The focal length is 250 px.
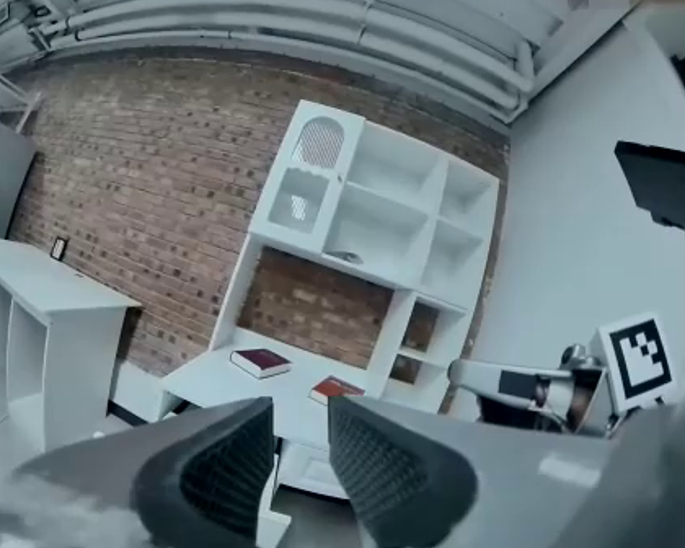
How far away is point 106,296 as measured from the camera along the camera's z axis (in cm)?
86.7

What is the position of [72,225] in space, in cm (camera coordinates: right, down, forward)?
(-165.9, -30.7, 96.0)

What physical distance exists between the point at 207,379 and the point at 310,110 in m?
1.107

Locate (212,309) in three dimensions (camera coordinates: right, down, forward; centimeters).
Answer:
(-64.6, 18.2, 111.7)

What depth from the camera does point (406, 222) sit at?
3.790ft

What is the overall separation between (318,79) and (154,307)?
165.8cm

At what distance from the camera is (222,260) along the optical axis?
3.731 ft

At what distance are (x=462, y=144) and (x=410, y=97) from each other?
1.429ft

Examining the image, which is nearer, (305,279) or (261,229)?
(261,229)

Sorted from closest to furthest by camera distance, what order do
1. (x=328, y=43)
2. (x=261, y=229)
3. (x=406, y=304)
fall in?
(x=261, y=229) < (x=406, y=304) < (x=328, y=43)

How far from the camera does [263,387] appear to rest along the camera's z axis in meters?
0.747

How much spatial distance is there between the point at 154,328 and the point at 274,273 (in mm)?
731

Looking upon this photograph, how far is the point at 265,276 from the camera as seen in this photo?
3.835 feet

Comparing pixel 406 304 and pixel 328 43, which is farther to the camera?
pixel 328 43

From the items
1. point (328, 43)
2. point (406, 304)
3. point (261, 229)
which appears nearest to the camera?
point (261, 229)

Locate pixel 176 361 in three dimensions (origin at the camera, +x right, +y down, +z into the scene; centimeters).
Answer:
(-84.9, 47.1, 106.2)

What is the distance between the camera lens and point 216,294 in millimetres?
1123

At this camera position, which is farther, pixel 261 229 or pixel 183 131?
pixel 183 131

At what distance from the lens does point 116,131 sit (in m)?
1.034

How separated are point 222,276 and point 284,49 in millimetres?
1504

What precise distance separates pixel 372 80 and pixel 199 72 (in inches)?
44.31

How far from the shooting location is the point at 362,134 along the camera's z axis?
1.058 metres

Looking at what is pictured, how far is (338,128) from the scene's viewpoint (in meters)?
0.950
